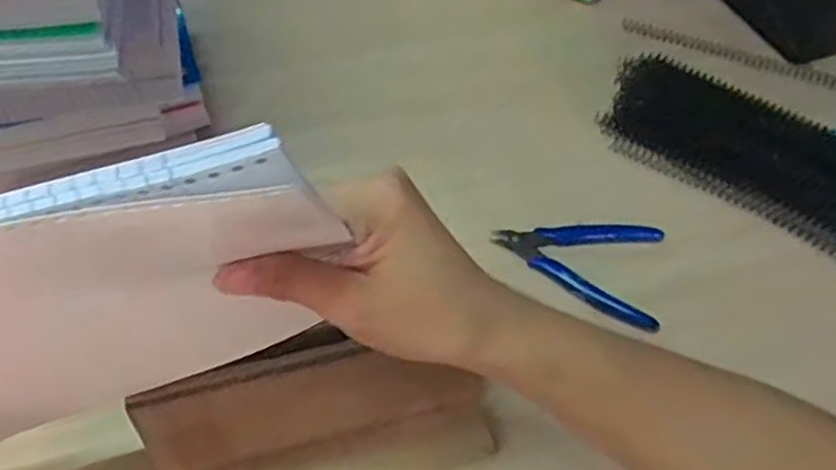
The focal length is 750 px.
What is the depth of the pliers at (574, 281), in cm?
54.4
